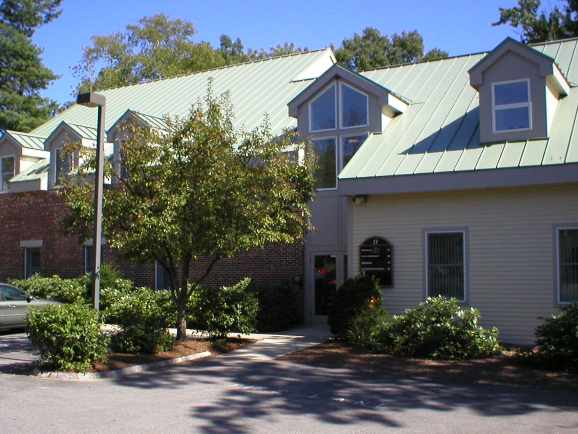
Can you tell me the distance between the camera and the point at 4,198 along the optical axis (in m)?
25.7

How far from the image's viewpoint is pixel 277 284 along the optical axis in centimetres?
1882

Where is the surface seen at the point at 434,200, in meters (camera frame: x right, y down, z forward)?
(3.37, -0.39, 15.19)

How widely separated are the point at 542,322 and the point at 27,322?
33.9 ft

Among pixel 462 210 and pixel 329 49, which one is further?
pixel 329 49

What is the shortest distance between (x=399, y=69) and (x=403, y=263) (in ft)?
29.0

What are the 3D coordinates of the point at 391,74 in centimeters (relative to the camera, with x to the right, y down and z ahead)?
(336, -469, 2156)

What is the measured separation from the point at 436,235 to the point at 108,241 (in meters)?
7.44

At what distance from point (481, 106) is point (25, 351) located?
38.5ft

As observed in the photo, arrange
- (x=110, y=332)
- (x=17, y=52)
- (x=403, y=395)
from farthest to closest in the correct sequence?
(x=17, y=52), (x=110, y=332), (x=403, y=395)

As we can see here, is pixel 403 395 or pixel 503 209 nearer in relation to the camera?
pixel 403 395

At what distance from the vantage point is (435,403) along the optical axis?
9.26m

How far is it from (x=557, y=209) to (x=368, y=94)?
239 inches

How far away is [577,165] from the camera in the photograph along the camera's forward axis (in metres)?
13.3

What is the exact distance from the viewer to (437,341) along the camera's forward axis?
1288cm

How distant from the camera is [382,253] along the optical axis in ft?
51.3

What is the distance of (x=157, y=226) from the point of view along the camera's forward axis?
12.0 metres

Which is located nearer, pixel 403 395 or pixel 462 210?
pixel 403 395

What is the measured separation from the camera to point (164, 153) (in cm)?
1312

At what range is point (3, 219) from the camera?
2563cm

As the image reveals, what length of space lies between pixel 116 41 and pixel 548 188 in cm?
4186

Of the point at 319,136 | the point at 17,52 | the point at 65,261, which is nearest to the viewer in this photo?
the point at 319,136

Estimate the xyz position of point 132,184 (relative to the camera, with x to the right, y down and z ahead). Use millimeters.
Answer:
(-3167, -664, 13064)
